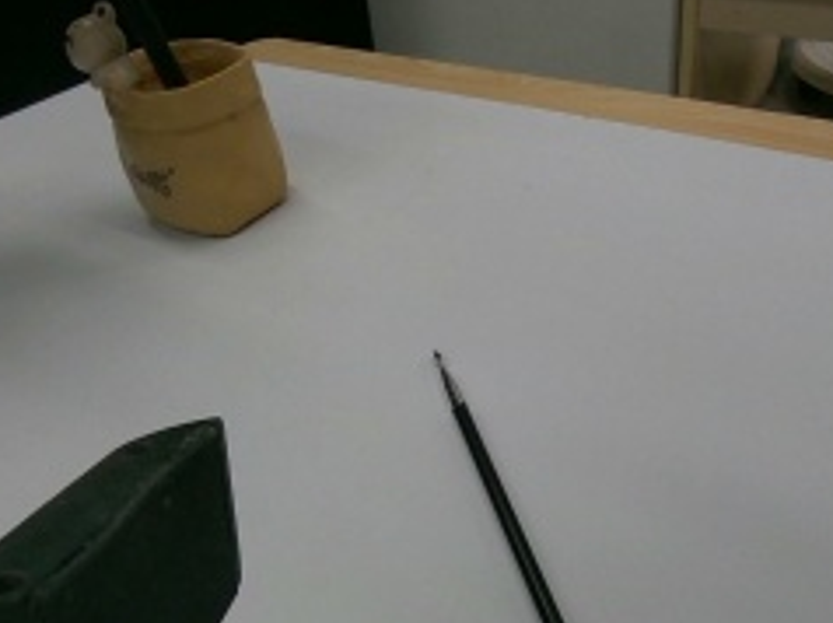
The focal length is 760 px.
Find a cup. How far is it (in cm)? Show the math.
Location: (194, 131)
Edges: (125, 161), (268, 114)
Size in the image = √((268 - 125)² + (161 - 114)²) = 151 px
Physical size ≈ 7.4 cm
Depth = focal length · physical size / size in the image = 760 · 7.4 / 151 = 37.2 cm
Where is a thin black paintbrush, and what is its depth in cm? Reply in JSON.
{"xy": [537, 582], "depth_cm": 22.2}
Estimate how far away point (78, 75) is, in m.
1.118
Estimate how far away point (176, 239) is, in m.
0.401
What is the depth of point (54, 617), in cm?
6.0
